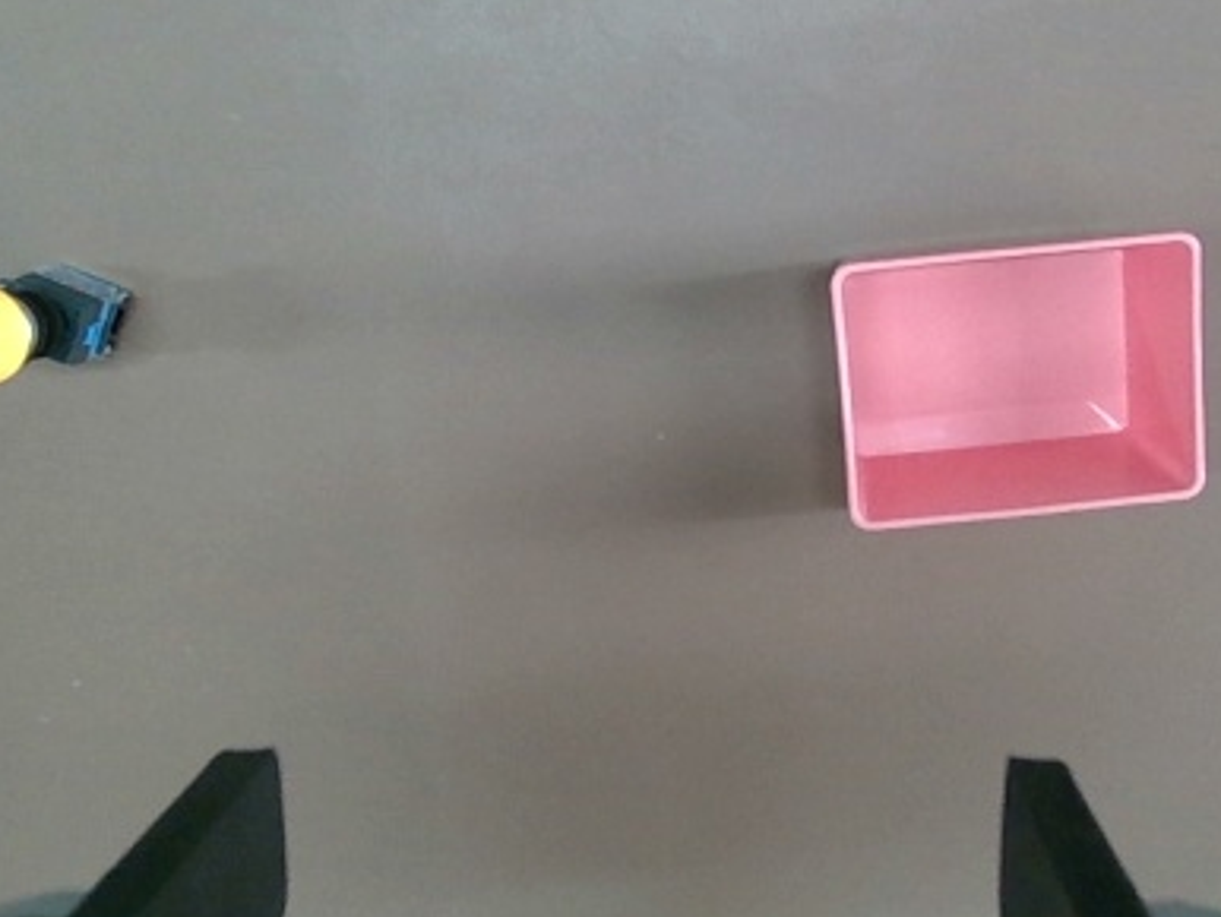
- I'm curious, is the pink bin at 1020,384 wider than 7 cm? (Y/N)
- Y
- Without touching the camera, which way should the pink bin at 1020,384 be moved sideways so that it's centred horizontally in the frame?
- left
